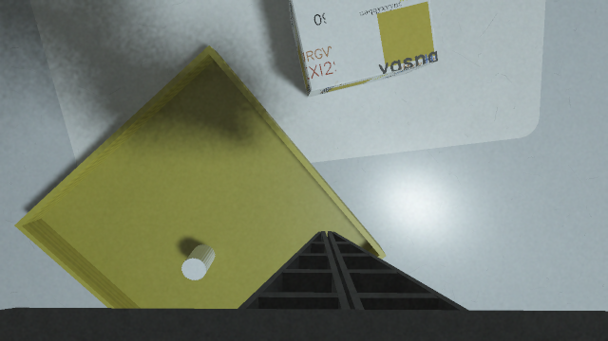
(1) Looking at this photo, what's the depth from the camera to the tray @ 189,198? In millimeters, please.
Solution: Close to 209 millimeters.
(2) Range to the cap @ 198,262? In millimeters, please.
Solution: Maybe 196 millimeters.
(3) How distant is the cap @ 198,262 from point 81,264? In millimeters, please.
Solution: roughly 98 millimeters
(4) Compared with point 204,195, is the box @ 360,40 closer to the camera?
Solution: Yes
